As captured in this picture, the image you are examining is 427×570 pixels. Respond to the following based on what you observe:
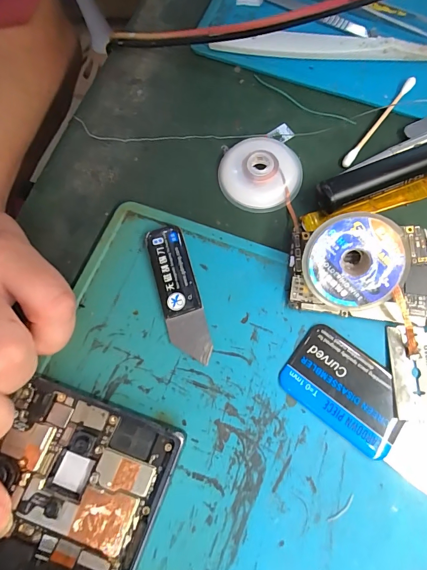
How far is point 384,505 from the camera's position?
14.0 centimetres

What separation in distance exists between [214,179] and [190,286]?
61mm

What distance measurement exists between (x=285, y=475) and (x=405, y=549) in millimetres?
54

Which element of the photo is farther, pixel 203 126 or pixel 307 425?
pixel 203 126

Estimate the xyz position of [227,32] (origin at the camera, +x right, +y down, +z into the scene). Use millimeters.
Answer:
(8, -138, 173)

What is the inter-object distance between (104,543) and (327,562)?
3.39 inches

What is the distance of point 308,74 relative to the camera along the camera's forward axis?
7.38 inches

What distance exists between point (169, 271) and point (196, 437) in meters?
0.075

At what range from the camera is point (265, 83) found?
0.194 metres

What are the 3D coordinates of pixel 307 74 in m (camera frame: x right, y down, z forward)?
(0.057, -0.128, 0.188)

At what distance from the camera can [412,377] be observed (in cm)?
14.6

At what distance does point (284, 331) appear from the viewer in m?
0.161

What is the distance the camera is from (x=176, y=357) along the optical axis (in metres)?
0.166

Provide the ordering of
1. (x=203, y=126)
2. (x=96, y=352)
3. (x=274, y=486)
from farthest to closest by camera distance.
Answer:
(x=203, y=126) → (x=96, y=352) → (x=274, y=486)

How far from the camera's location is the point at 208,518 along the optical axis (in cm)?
15.1

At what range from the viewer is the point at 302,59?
0.621ft

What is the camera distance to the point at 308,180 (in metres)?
0.176

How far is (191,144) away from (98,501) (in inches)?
6.77

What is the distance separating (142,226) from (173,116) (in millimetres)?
71

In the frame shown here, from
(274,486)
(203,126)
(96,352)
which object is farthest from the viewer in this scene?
(203,126)

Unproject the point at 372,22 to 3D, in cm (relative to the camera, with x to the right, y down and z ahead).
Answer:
(10.2, -16.9, 19.0)

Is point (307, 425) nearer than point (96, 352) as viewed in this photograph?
Yes

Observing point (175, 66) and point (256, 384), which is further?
point (175, 66)
